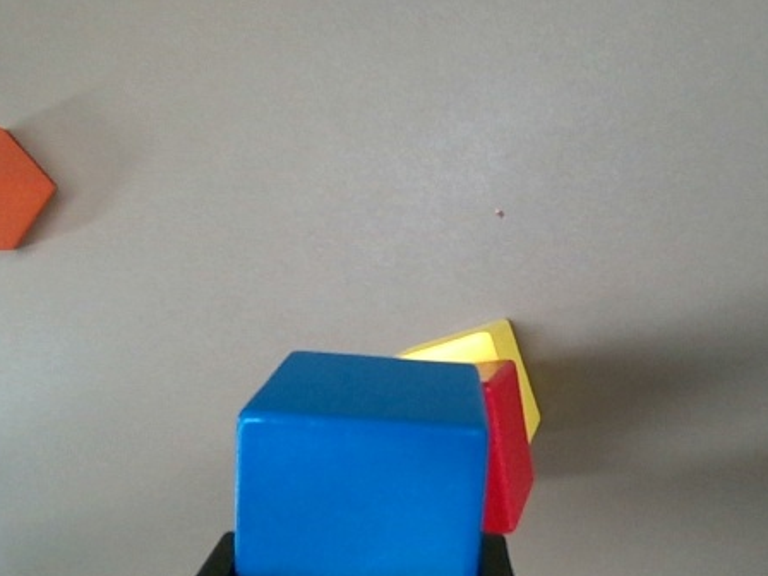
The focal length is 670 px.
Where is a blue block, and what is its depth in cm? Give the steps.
Pixel: (362, 450)
Endpoints: (236, 490), (482, 509)
Size in the image = √((482 - 236)² + (509 - 490)²) = 247 px
Actual size ≈ 5.1 cm
Distance = focal length · actual size / size in the image = 670 · 5.1 / 247 = 13.8 cm
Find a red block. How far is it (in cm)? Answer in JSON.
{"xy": [511, 455], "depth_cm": 21.3}
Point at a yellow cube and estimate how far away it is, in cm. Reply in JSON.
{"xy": [492, 342], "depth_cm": 26.4}
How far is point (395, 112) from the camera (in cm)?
30.5
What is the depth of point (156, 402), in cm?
36.3
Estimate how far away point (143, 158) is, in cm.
34.7
